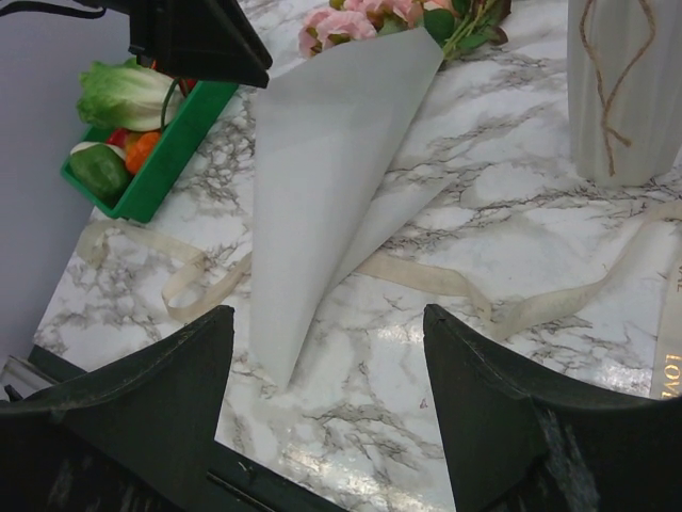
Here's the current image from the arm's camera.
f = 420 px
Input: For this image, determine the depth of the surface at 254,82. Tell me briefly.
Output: The estimated depth of the surface at 254,82 from the camera is 0.35 meters.
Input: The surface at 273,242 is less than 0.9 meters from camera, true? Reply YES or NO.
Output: YES
